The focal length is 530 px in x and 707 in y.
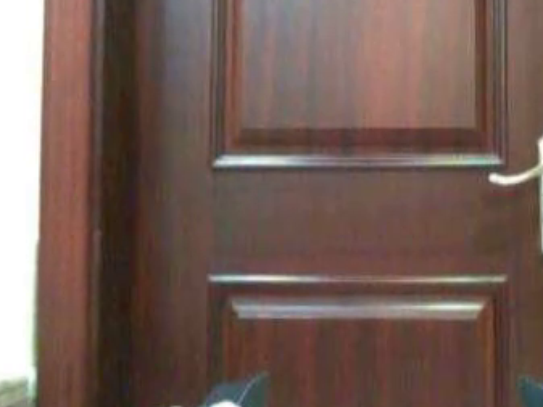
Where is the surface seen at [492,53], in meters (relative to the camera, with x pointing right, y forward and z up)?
(0.331, 0.738, 0.170)

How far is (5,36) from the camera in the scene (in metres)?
0.80

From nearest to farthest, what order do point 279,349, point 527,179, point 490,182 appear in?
point 527,179 → point 490,182 → point 279,349

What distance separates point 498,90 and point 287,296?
393 millimetres

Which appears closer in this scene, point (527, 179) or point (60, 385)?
point (527, 179)

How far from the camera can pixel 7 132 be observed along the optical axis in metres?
0.78

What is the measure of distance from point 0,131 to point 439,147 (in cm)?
61.1

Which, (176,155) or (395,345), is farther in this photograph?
(176,155)

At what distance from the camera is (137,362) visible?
2.721 ft

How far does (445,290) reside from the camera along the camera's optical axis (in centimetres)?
73.6

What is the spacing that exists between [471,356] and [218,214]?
16.22 inches

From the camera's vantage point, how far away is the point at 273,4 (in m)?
0.82

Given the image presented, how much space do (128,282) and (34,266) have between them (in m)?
0.12

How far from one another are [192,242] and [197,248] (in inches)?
0.41

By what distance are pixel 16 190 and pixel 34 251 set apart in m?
0.07

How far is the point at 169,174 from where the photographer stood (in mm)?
835

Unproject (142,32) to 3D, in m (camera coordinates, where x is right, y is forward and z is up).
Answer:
(-0.190, 0.842, 0.194)

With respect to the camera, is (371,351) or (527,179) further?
(371,351)

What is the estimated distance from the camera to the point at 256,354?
79.4cm

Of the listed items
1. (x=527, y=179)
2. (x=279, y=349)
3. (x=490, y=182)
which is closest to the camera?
(x=527, y=179)

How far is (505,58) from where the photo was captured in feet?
2.40

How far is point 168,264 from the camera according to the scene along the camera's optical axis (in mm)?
828

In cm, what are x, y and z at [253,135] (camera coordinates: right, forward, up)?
(-2.3, 81.1, 7.7)
